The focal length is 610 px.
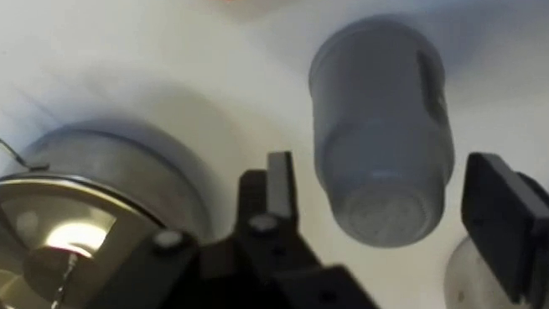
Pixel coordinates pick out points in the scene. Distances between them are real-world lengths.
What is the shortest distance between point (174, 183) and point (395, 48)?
4.02 inches

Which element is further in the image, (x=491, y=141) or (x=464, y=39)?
(x=491, y=141)

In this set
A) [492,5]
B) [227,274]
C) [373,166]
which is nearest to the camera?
[227,274]

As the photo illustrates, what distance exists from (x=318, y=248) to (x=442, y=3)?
12.1 centimetres

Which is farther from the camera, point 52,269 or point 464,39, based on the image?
point 52,269

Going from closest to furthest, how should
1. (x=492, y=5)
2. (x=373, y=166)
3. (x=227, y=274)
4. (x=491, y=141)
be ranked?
(x=227, y=274), (x=373, y=166), (x=492, y=5), (x=491, y=141)

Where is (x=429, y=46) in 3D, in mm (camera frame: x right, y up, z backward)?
(52, 36, -206)

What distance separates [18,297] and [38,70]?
0.295 feet

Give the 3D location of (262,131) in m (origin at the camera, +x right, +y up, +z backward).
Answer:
(-0.005, 0.009, -0.238)

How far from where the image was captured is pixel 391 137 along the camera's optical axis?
159 millimetres

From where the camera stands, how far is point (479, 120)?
226mm

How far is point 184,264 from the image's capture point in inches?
4.39

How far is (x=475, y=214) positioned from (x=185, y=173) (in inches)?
4.94

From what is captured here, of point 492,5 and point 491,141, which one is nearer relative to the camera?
point 492,5

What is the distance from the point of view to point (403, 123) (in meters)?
0.16

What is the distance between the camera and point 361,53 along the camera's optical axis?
0.19 metres

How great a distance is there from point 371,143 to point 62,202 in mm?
119

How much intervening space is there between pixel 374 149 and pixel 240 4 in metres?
0.08

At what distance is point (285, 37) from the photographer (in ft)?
0.70

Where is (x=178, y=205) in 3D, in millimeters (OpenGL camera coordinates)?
(-37, -19, -235)

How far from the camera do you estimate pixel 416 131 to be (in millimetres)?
161

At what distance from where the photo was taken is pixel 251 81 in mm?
225

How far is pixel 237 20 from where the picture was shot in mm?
210
